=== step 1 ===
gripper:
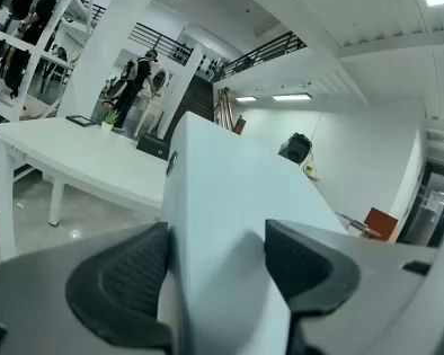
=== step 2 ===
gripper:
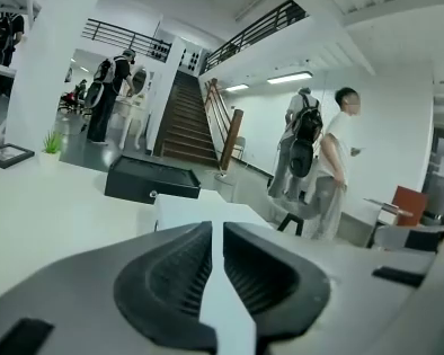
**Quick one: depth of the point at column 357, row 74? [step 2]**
Looks like 7.5 feet.

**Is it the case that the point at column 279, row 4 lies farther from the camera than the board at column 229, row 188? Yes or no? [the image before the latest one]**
Yes.

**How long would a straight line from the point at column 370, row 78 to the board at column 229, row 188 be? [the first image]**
Somewhere around 11.4 feet.

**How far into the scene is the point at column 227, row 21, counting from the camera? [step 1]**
Depth: 17.7 feet.

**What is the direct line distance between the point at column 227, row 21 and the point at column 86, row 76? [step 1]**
Best guess: 24.4 feet.

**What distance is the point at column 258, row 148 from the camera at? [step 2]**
15.0 feet from the camera.

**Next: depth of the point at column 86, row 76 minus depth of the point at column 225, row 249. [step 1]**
by 3.0 feet

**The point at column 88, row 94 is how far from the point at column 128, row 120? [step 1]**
About 8.6 feet, straight-line.

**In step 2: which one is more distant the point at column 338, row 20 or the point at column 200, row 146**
The more distant is the point at column 200, row 146.

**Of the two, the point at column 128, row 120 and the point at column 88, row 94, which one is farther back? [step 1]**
That's the point at column 128, row 120.

